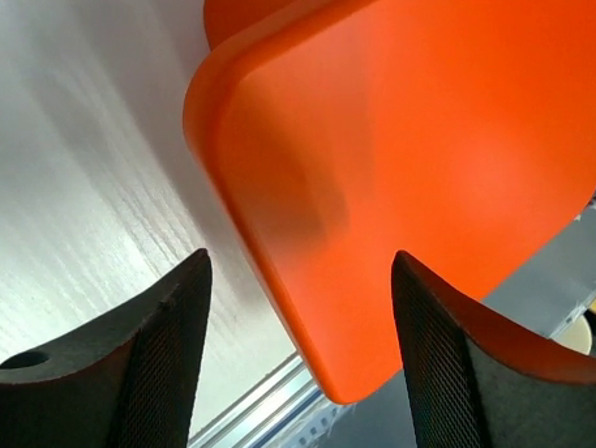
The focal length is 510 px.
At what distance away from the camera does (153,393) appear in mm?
93

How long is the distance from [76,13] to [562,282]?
712mm

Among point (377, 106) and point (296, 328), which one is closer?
point (377, 106)

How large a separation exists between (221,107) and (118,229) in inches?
3.80

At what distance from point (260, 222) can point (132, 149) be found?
0.213 ft

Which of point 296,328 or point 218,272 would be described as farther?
point 218,272

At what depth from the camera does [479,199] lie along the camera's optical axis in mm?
200

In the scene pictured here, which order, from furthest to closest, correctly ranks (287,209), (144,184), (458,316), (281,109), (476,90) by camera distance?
(144,184) → (476,90) → (287,209) → (281,109) → (458,316)

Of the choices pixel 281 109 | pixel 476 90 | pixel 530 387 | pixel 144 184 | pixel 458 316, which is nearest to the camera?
pixel 530 387

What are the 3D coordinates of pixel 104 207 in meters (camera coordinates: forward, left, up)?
(0.180, 0.067, 0.006)

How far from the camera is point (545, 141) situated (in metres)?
0.208

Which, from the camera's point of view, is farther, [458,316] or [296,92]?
[296,92]

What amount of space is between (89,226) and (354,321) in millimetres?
101

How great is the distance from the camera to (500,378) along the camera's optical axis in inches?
2.60

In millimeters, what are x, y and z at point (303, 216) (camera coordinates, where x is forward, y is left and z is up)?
(144, -1, 2)

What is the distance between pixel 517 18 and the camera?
152mm

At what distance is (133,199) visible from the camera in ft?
0.606

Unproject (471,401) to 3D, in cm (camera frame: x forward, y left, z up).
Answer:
(7.8, -2.6, -2.7)

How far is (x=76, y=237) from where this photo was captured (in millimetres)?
179

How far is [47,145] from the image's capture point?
15.5cm

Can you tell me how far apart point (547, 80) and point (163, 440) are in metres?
0.171

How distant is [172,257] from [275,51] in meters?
0.125

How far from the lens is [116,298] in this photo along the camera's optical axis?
0.677ft
